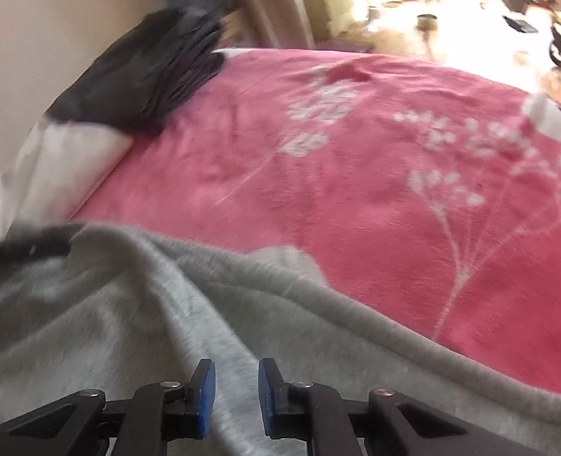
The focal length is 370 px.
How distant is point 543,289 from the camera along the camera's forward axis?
203mm

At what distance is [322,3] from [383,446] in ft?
6.07

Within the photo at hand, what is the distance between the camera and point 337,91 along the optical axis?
39.4 centimetres

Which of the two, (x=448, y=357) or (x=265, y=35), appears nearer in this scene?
(x=448, y=357)

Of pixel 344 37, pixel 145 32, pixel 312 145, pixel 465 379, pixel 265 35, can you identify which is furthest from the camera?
pixel 344 37

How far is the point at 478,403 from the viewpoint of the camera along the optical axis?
0.532ft

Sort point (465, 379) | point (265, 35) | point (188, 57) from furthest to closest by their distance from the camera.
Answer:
point (265, 35), point (188, 57), point (465, 379)

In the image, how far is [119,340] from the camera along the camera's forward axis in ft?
0.78

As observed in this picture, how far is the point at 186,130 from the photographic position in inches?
16.99

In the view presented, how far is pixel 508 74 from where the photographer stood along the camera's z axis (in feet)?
4.20

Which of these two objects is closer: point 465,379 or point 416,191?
point 465,379

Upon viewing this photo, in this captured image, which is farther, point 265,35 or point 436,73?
point 265,35

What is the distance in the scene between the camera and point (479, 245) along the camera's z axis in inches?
9.25

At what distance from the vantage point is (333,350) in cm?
20.1

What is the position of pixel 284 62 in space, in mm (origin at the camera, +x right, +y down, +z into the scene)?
(11, -230, 479)

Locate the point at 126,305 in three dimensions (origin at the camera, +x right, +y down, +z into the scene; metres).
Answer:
(-0.114, 0.056, 0.255)

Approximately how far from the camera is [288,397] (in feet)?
0.31

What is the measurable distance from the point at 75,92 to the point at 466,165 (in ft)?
1.82

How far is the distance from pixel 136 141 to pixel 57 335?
290 mm

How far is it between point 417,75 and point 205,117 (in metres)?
0.26

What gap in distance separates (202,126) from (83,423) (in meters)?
0.40

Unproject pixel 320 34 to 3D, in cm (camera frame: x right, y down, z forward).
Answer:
(21.6, -95.5, 164.3)

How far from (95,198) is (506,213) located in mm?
422
